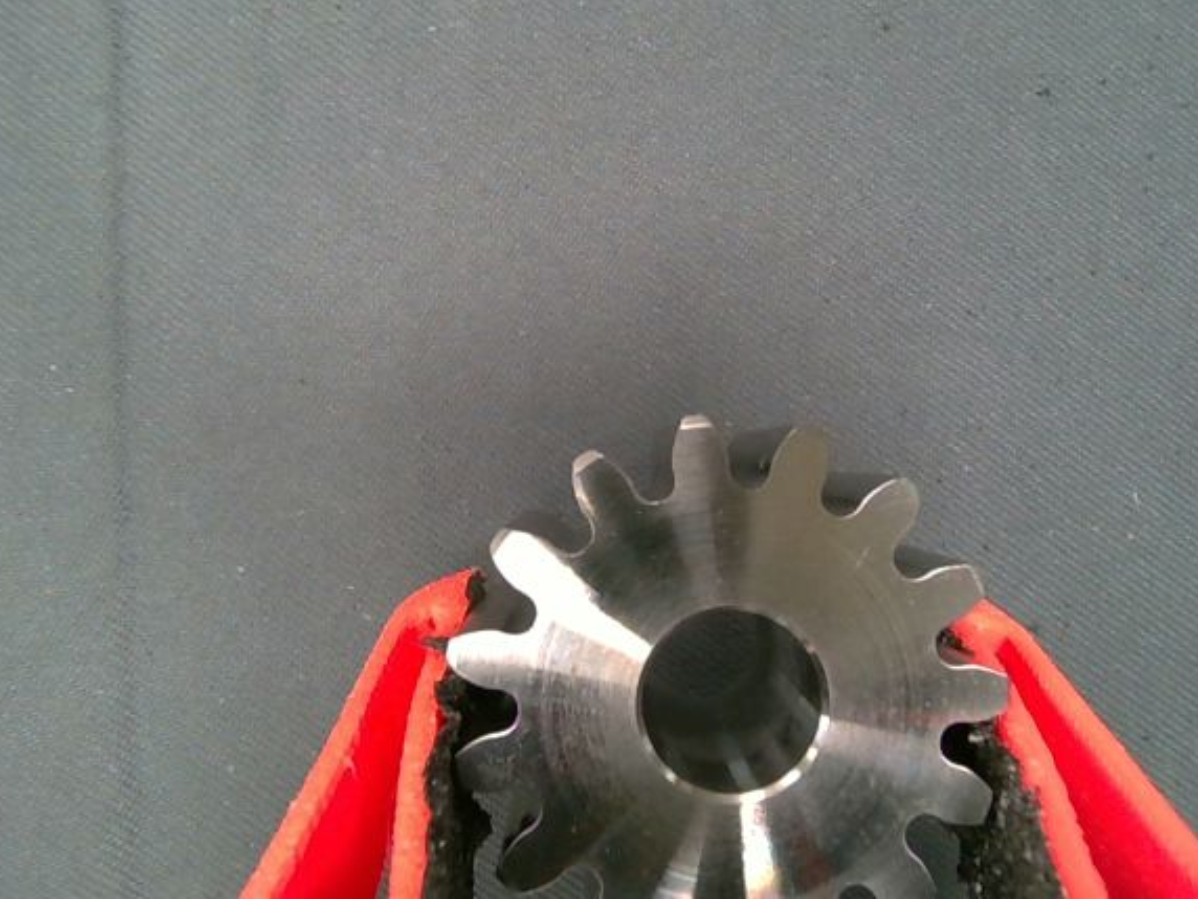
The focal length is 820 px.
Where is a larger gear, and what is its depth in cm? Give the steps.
Location: (780, 782)
Opposite edges: (449, 658), (947, 658)
Apparent size = 947 − 449 = 498 px
Actual size ≈ 4.3 cm
Depth = focal length × actual size / apparent size = 820 × 4.3 / 498 = 7.1 cm
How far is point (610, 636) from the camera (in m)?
0.070
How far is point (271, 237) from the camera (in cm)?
11.9
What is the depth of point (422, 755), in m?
0.067
